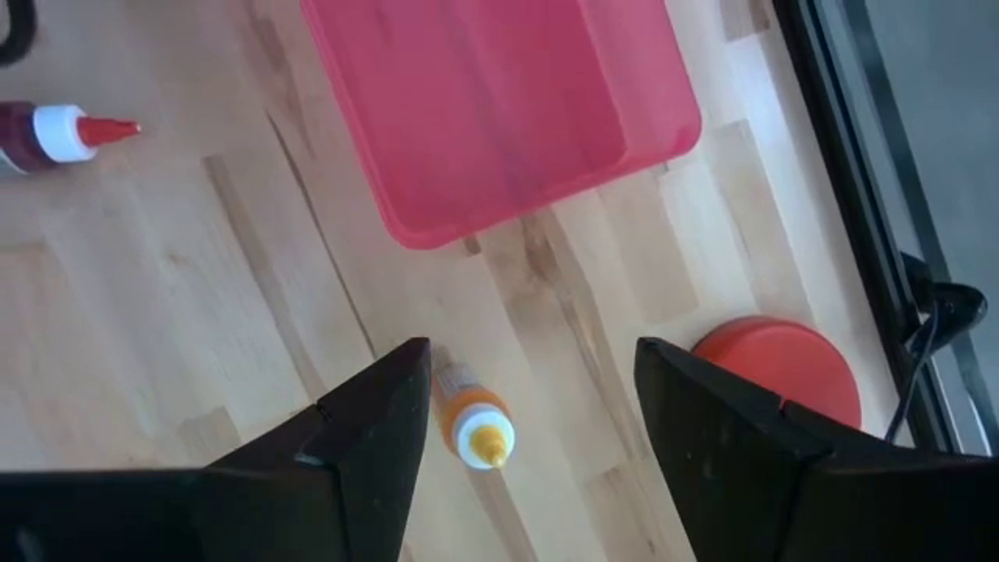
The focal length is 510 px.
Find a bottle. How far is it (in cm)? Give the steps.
Location: (476, 426)
Edge pixels: (440, 425), (506, 406)
Size in the image = √((506 - 440)² + (425 - 406)²) = 69 px
Physical size ≈ 3.3 cm
Distance = focal length × physical size / size in the image = 510 × 3.3 / 69 = 24.4 cm
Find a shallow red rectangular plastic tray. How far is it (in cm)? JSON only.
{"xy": [515, 100], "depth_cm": 32.9}
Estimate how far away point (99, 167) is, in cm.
27.6
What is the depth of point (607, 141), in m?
0.343
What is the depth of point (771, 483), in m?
0.069
